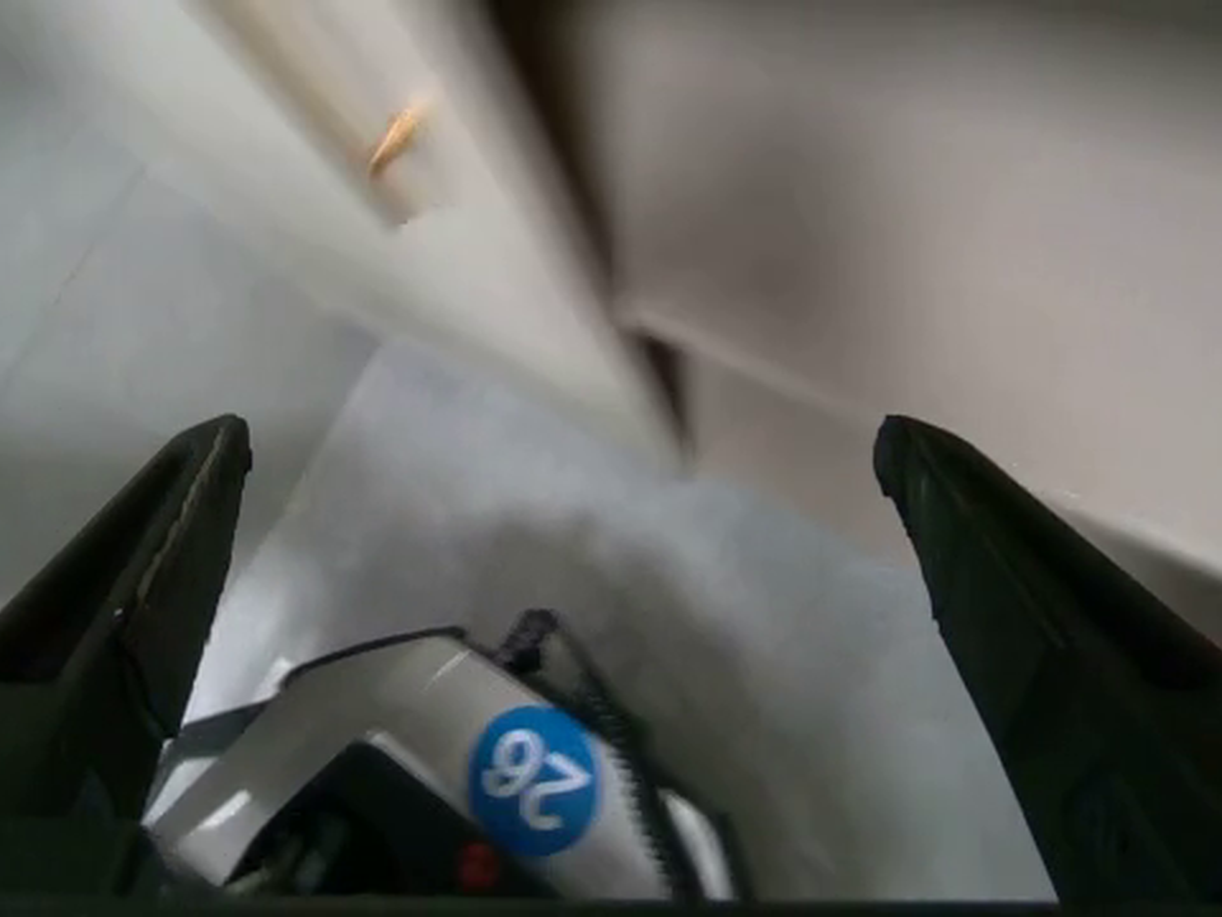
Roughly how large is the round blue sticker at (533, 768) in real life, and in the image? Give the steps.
Real size ≈ 9.4 cm
Edge pixels: (533, 706), (533, 854)
Size in pixels = 854 - 706 = 148 px
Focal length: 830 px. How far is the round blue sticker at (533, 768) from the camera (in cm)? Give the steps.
Distance from the camera = focal length × real size / size in pixels = 830 × 9.4 / 148 = 52.7 cm
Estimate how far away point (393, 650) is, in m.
0.635
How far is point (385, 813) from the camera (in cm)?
59.0
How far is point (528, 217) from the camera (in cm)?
32.0
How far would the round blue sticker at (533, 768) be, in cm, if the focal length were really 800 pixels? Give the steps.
Distance from the camera = focal length × real size / size in pixels = 800 × 9.4 / 148 = 50.8 cm
